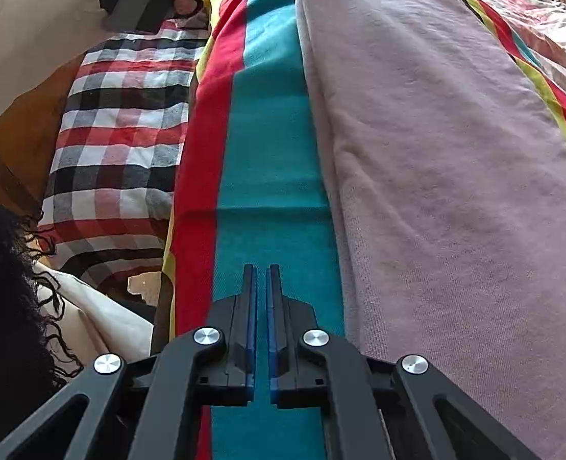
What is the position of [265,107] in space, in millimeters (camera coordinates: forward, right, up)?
(189, -10, 78)

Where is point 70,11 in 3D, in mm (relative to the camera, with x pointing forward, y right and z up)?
(148, -154, 156)

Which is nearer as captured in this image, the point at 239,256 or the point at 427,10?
the point at 239,256

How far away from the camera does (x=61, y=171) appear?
1.227 ft

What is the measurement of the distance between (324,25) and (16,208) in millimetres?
438

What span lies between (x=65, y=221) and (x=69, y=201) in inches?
1.16

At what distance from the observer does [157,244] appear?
0.412 m

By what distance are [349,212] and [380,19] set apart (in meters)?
0.189

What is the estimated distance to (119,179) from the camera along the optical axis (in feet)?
1.249

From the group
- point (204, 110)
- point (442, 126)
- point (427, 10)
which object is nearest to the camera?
point (442, 126)

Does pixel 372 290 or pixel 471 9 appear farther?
pixel 471 9

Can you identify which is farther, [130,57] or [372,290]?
[130,57]

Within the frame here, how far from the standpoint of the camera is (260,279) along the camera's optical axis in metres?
0.140

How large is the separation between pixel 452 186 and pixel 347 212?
0.197 feet

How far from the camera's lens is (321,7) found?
0.222 meters

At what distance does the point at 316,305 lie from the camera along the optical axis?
0.447ft

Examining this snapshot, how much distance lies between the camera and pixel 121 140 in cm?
41.2

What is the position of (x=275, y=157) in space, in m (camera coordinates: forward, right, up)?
(0.171, -0.004, 0.040)

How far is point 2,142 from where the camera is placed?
27.8cm

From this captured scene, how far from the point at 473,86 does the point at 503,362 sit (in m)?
0.187

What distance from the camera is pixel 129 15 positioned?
16.4cm

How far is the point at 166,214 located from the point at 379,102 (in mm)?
297

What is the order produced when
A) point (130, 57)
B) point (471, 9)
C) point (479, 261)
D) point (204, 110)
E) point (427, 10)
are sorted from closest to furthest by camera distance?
1. point (479, 261)
2. point (204, 110)
3. point (427, 10)
4. point (471, 9)
5. point (130, 57)
